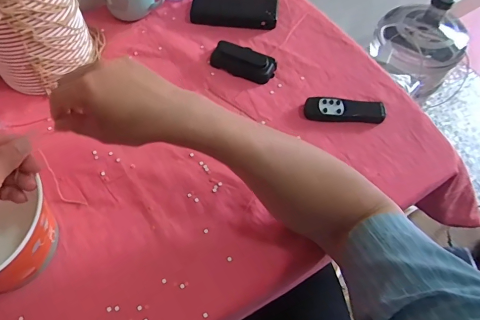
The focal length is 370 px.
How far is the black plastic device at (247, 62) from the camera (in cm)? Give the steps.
Edge pixels: (212, 51), (274, 73)
Actual size across the line of sight ≈ 11.0 cm
Apparent size = √((274 − 212)² + (73 − 51)²) = 66 px
Distance from the camera = focal length × actual size ÷ apparent size = 370 × 11.0 ÷ 66 = 61.7 cm
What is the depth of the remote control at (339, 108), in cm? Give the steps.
Edge pixels: (302, 108), (386, 111)
Actual size across the line of sight ≈ 12.6 cm
Apparent size = √((386 − 302)² + (111 − 108)²) = 84 px
Distance from the camera = focal length × actual size ÷ apparent size = 370 × 12.6 ÷ 84 = 55.5 cm
